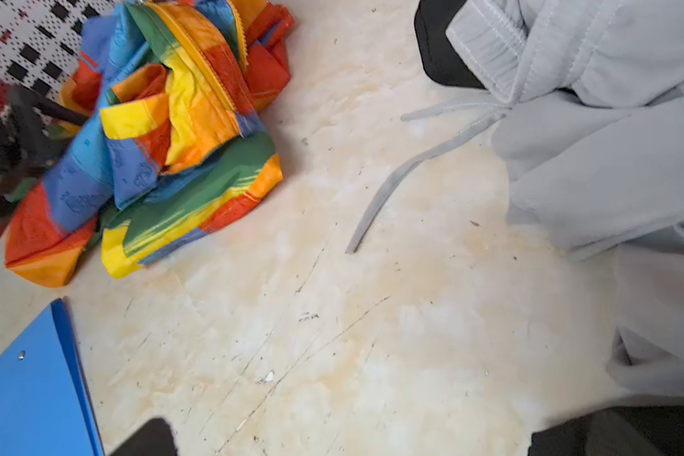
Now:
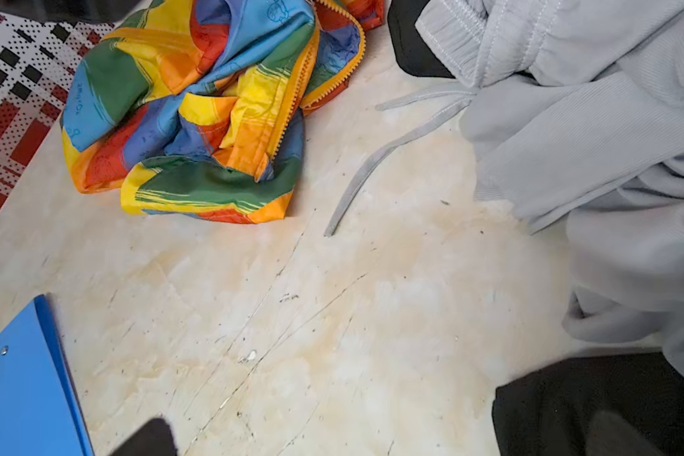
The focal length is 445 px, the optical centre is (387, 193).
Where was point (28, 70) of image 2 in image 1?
[48, 67]
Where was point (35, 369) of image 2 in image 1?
[51, 376]
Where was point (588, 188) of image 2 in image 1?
[641, 222]
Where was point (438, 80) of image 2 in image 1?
[468, 91]
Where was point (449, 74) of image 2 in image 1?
[480, 86]
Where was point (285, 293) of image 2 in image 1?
[304, 312]
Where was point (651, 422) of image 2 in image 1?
out of view
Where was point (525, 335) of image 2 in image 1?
[562, 375]
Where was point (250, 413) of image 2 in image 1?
[267, 438]
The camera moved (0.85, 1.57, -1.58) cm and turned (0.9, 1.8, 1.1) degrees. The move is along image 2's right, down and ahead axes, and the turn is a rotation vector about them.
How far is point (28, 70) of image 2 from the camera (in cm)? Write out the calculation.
In image 1: (48, 67)
Lens distortion: small, but non-square pixels can throw off triangulation
Depth by eye ≈ 67.8 cm
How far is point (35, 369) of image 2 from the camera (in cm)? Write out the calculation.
In image 1: (51, 376)
Lens distortion: small, but non-square pixels can throw off triangulation
Depth by eye ≈ 38.9 cm
